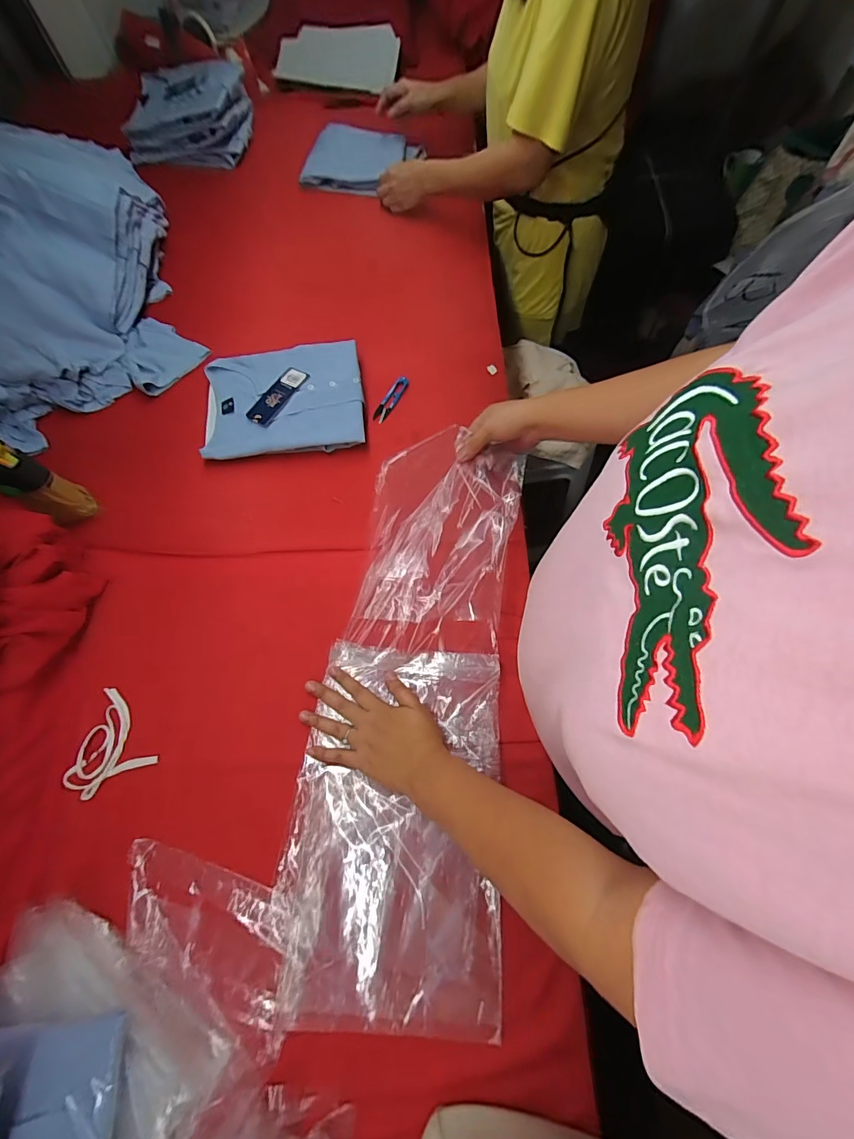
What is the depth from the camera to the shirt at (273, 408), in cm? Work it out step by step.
Edge pixels: (207, 408), (363, 393)
True size parallel to the image plane ≈ 26.4 cm
Size in the image = sqrt((363 - 207)^2 + (408 - 393)^2) = 157 px
Focal length ≈ 420 px
Distance = focal length * true size / size in the image = 420 * 26.4 / 157 = 70.6 cm
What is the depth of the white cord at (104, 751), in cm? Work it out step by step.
Edge pixels: (79, 799), (157, 754)
True size parallel to the image plane ≈ 11.4 cm
Size in the image = sqrt((157 - 79)^2 + (799 - 754)^2) = 90 px
Distance = focal length * true size / size in the image = 420 * 11.4 / 90 = 53.2 cm
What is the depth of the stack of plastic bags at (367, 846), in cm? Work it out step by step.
Edge pixels: (389, 649), (387, 1033)
True size parallel to the image plane ≈ 45.3 cm
Size in the image = sqrt((389 - 387)^2 + (1033 - 649)^2) = 384 px
Distance = focal length * true size / size in the image = 420 * 45.3 / 384 = 49.5 cm
